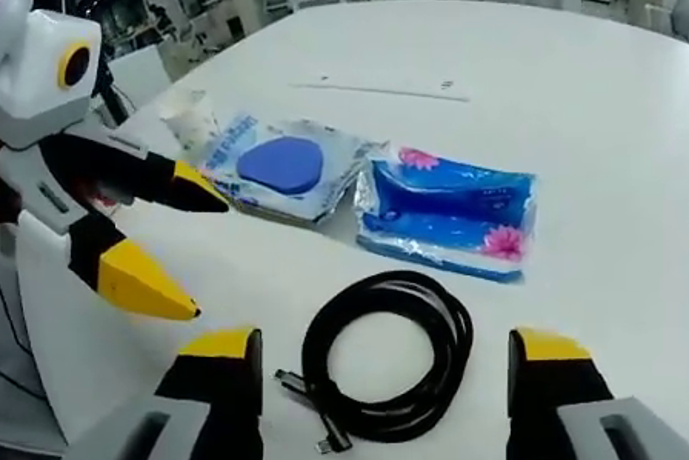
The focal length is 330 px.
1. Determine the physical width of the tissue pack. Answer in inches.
5.4 in
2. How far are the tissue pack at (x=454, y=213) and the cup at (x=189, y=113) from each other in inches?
11.9 in
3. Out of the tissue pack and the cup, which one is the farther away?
The cup
